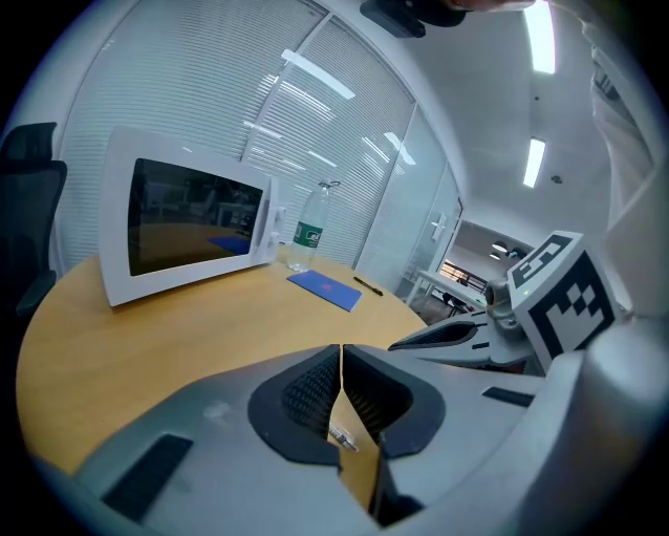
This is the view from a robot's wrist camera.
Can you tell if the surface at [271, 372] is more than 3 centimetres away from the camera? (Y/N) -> Y
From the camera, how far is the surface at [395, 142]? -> 111.3 centimetres
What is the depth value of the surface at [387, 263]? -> 183.7 centimetres
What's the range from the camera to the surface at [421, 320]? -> 47.7 centimetres
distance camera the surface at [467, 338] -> 10.6 centimetres
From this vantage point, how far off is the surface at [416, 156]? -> 133.8 centimetres
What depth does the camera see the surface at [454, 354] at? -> 9.8 centimetres
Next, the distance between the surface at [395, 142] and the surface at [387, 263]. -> 128.0 centimetres
